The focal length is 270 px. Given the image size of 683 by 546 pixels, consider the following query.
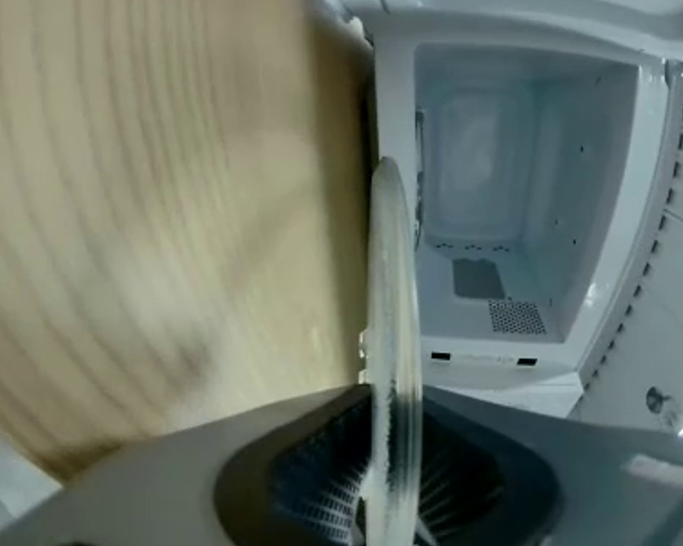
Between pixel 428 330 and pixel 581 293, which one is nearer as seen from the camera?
pixel 581 293

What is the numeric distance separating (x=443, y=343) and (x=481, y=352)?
0.043m

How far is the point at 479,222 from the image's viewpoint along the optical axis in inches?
15.96

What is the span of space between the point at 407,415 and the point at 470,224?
39.2cm

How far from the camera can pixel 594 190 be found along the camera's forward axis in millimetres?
175

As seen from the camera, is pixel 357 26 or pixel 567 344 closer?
pixel 357 26

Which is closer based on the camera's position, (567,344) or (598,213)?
(598,213)

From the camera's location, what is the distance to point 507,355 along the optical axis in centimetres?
26.0

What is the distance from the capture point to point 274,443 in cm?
7.0

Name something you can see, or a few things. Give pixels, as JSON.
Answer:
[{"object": "plate", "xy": [392, 339]}]

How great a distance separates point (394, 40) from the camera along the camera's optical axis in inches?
6.04

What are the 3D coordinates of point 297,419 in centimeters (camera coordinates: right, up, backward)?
(-1.4, -4.6, -8.2)

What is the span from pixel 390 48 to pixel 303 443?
0.746ft

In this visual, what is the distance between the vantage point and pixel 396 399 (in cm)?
9.7

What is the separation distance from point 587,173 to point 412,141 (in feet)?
0.568

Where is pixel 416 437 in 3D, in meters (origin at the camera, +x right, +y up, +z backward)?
(0.026, -0.060, -0.089)

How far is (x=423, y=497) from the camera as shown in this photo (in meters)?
0.086

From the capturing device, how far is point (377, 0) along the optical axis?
0.113 m
